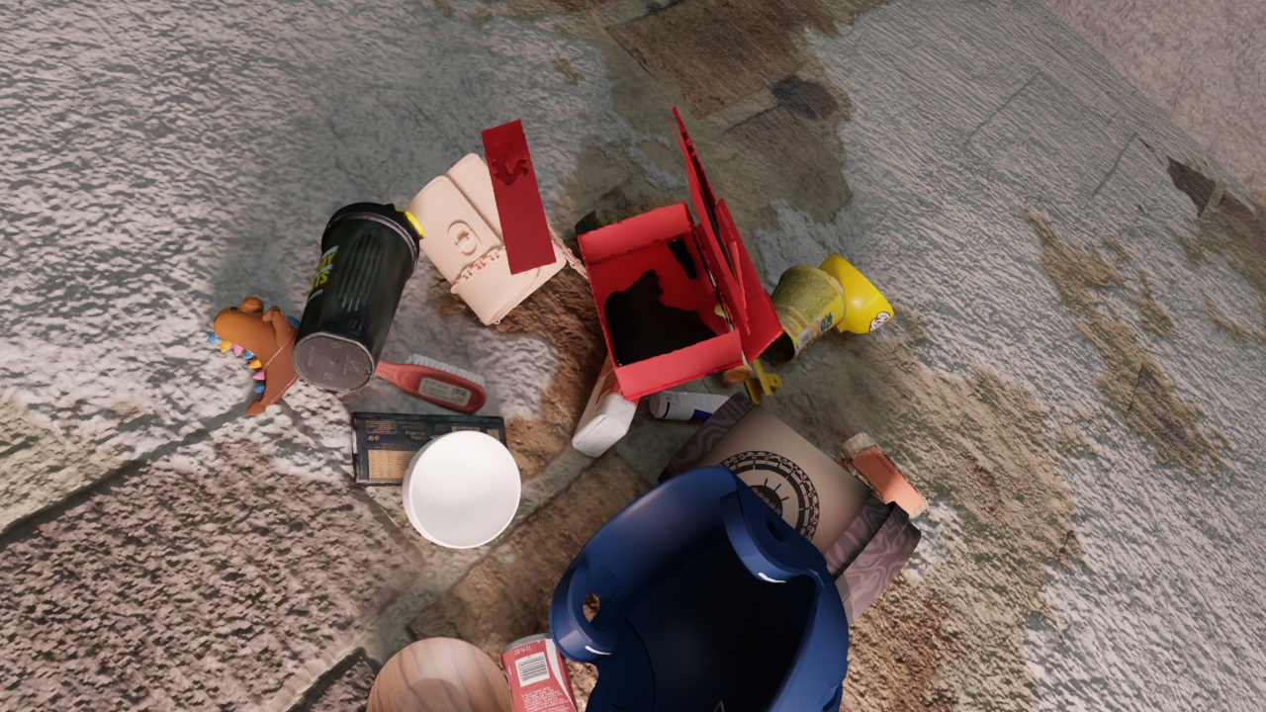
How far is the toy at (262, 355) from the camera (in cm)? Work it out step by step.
Edge pixels: (242, 300), (282, 396)
Real size across the line of sight: about 9.5 cm
Size in the image = sqrt((282 - 242)^2 + (396 - 300)^2) = 104 px
Focal length: about 910 px
Distance = focal length * real size / size in the image = 910 * 9.5 / 104 = 83.1 cm
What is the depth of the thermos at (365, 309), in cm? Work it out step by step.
Edge pixels: (385, 203), (323, 388)
Real size across the line of sight: about 18.5 cm
Size in the image = sqrt((385 - 323)^2 + (388 - 203)^2) = 195 px
Distance = focal length * real size / size in the image = 910 * 18.5 / 195 = 86.3 cm
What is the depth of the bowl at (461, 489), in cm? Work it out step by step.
Edge pixels: (402, 489), (521, 489)
Real size across the line of sight: about 10.9 cm
Size in the image = 521 - 402 = 119 px
Distance = focal length * real size / size in the image = 910 * 10.9 / 119 = 83.4 cm
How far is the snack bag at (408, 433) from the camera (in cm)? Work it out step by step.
Edge pixels: (351, 444), (507, 444)
Real size across the line of sight: about 14.8 cm
Size in the image = 507 - 351 = 156 px
Distance = focal length * real size / size in the image = 910 * 14.8 / 156 = 86.3 cm
